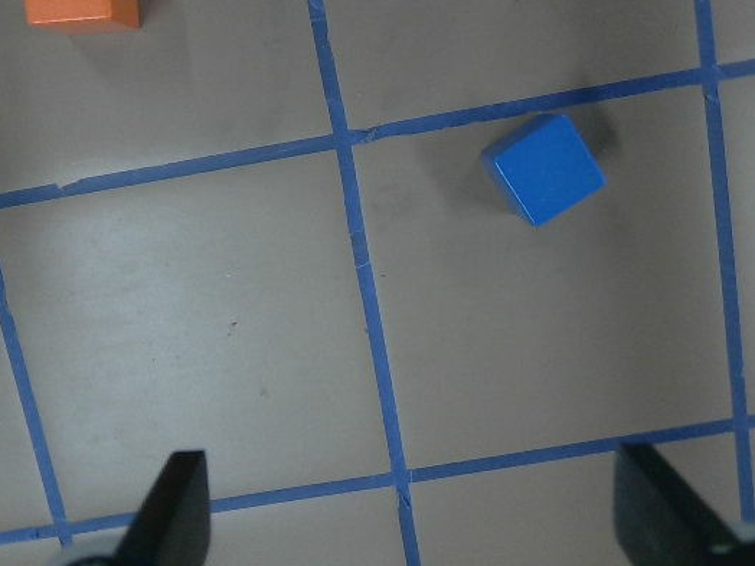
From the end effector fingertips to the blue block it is 0.261 meters.
